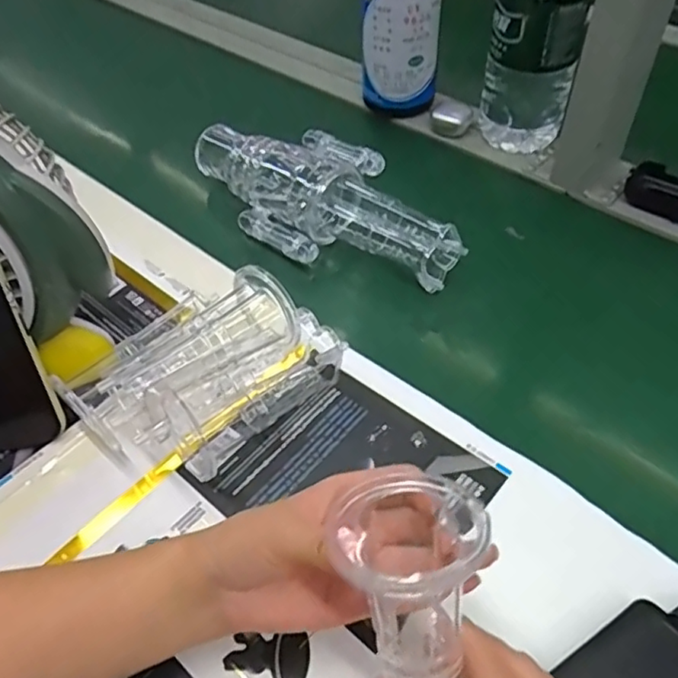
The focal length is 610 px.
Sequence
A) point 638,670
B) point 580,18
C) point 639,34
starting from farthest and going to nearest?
point 580,18 > point 639,34 > point 638,670

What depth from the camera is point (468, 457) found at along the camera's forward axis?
0.43 m

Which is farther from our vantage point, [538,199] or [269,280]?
[538,199]

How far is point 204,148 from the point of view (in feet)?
2.06

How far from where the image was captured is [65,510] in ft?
1.37

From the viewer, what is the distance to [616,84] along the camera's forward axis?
0.53 meters

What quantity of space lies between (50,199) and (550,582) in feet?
1.32

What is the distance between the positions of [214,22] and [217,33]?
2.3cm

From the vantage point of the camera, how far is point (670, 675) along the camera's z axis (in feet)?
1.09

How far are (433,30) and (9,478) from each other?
0.59m

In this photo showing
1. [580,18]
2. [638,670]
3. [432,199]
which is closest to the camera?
[638,670]

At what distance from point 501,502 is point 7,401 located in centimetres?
43.3

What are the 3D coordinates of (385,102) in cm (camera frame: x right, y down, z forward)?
(5.4, -27.4, 70.8)

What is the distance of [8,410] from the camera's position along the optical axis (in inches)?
21.91

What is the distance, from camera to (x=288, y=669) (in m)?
0.35

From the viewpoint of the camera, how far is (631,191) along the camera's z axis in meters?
0.60

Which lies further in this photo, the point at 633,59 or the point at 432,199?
the point at 432,199

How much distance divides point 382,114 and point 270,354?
0.40 m

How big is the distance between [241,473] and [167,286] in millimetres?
214

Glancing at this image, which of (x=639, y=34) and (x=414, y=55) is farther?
(x=414, y=55)

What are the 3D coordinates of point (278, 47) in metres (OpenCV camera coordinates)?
(-0.133, -0.639, 1.342)

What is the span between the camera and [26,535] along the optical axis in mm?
409

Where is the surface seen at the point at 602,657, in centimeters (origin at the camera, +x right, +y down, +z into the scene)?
(14.4, 17.4, 33.4)
